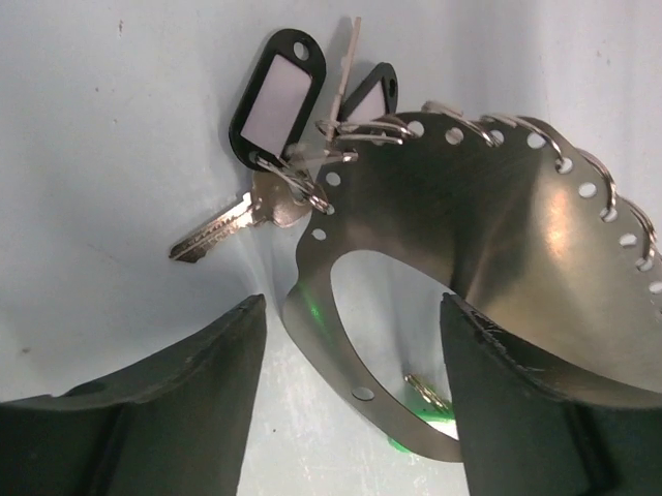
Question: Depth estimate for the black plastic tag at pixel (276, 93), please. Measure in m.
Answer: 0.146

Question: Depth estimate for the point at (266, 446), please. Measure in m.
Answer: 0.166

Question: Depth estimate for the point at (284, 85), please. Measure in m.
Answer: 0.147

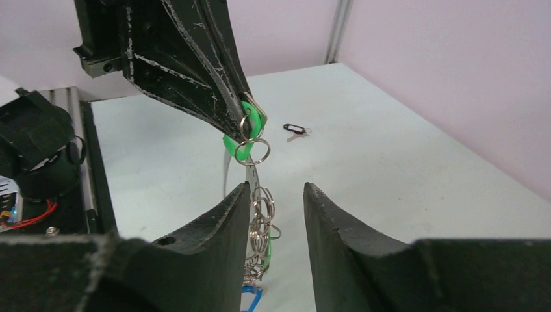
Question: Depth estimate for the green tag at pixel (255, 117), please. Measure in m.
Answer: 0.161

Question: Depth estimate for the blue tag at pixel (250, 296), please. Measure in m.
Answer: 0.342

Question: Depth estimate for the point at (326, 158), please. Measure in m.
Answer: 0.546

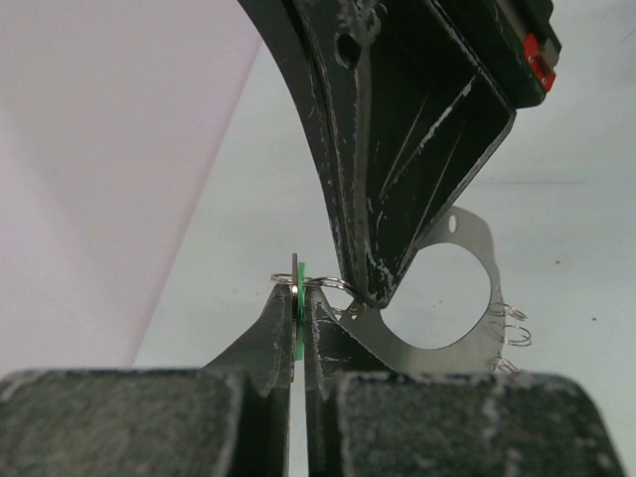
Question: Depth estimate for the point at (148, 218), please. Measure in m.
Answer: 0.718

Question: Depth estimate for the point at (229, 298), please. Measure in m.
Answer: 0.606

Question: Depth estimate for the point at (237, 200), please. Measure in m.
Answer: 0.694

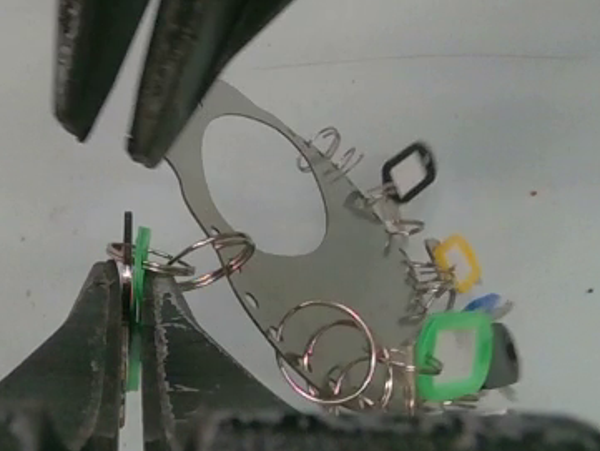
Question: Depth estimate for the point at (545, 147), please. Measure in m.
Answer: 0.377

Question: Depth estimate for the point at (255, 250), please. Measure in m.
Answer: 0.429

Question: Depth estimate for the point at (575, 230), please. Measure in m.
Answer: 0.361

